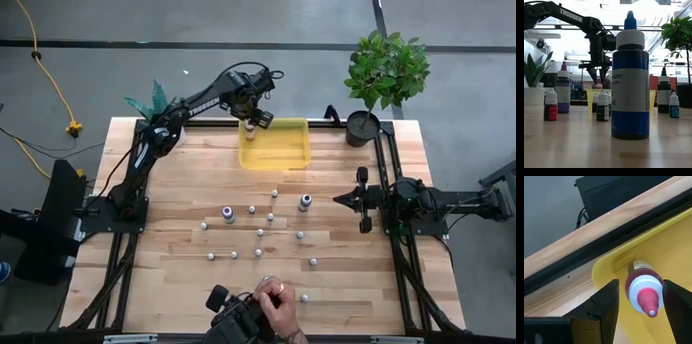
How far is the pink cap at (648,299) from where the fingertips are? Answer in a sentence.
=> Distance from the claw tips to the pink cap at (648,299) is estimated at 0.6 in.
